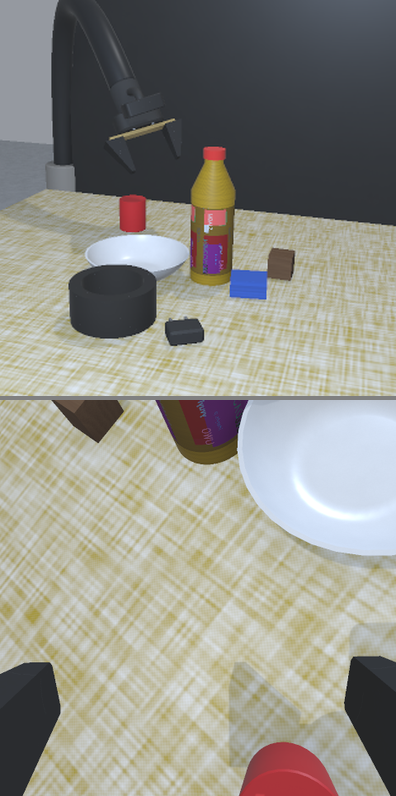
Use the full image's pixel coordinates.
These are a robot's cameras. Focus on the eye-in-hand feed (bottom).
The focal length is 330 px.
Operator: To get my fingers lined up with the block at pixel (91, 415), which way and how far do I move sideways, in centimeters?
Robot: 8.2 centimeters to the left
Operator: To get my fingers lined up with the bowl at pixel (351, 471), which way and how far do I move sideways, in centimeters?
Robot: 9.9 centimeters to the right
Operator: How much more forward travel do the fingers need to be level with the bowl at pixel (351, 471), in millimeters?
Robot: 155 millimeters
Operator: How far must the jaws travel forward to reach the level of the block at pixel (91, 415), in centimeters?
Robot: 21.3 centimeters
